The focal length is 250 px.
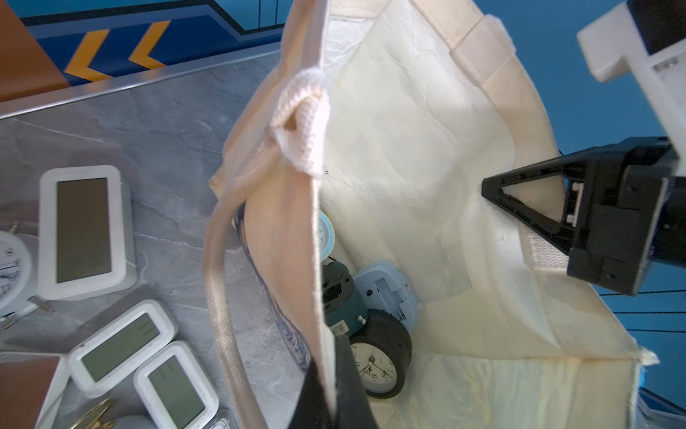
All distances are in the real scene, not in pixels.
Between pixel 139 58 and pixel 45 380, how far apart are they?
42.7cm

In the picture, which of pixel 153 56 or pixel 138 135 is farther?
pixel 153 56

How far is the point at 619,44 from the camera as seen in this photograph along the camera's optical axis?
13.6 centimetres

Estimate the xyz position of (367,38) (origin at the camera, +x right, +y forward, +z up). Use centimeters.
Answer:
(2.0, 20.7, 14.0)

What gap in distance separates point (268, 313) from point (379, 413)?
0.174 m

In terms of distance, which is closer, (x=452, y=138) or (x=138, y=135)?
(x=452, y=138)

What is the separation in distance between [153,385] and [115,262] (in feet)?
0.430

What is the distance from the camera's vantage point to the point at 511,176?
0.202 meters

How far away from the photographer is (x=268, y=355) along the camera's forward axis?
1.056ft

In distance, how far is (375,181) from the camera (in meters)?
0.300

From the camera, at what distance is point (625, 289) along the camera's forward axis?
14.0cm

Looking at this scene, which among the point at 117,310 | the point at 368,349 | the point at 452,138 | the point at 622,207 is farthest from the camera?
the point at 117,310

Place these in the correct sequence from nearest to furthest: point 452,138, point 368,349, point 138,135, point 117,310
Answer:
point 452,138, point 368,349, point 117,310, point 138,135

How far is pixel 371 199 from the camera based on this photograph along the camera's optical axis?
314mm

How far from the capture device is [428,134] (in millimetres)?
241

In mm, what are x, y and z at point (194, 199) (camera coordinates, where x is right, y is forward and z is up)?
(-218, 353, 20)

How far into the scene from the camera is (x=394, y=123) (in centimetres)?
25.0

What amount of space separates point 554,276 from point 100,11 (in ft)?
1.946

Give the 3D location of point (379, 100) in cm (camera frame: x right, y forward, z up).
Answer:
(3.5, 24.1, 10.5)

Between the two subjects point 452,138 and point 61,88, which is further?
point 61,88

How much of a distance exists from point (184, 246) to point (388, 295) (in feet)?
0.918

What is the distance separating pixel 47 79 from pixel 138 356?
0.397 metres

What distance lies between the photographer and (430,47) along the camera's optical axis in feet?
0.644
